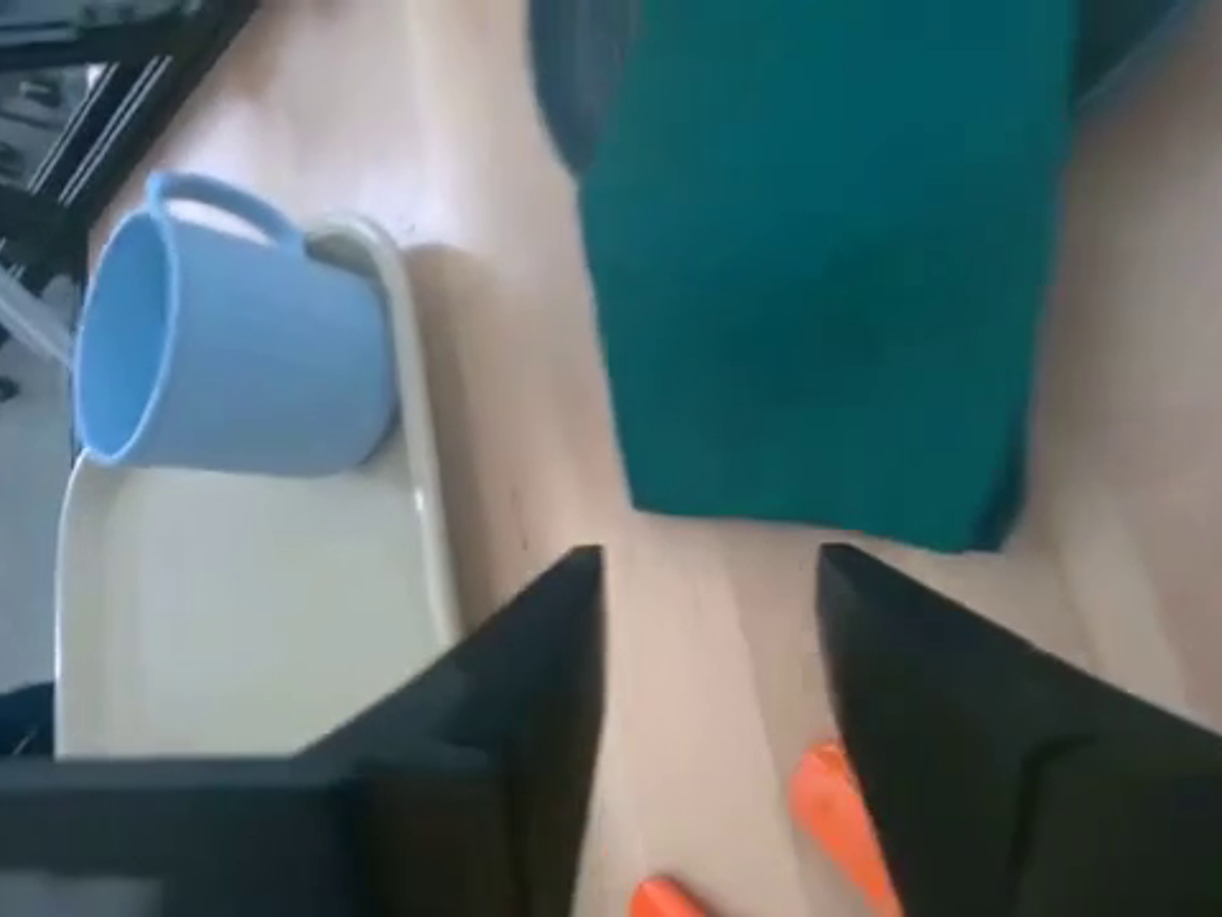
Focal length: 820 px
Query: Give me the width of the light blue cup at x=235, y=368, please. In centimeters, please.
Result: 10.9
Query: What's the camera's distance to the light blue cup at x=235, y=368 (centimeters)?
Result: 26.2
